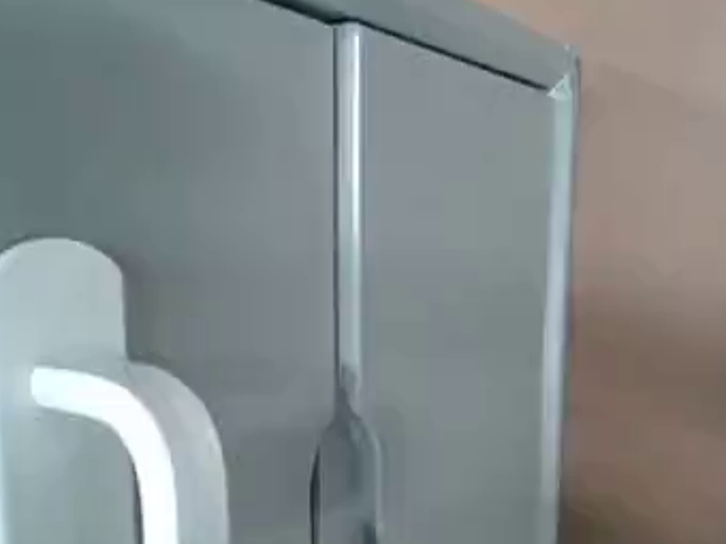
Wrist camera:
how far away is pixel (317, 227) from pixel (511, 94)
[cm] 12.5
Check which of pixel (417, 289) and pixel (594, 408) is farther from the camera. pixel (594, 408)
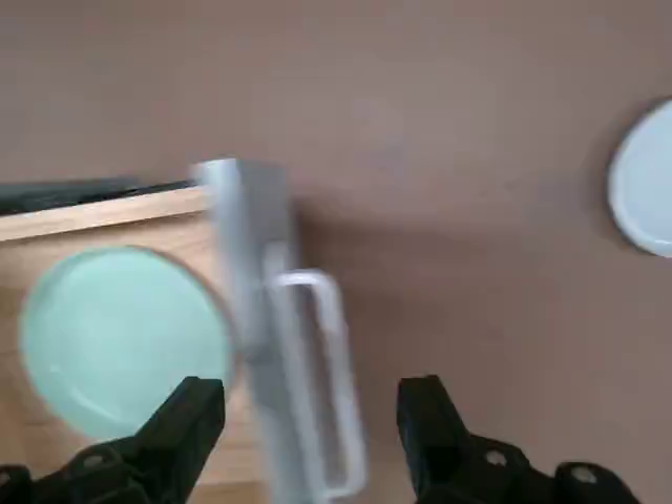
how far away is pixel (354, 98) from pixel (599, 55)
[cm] 27.2
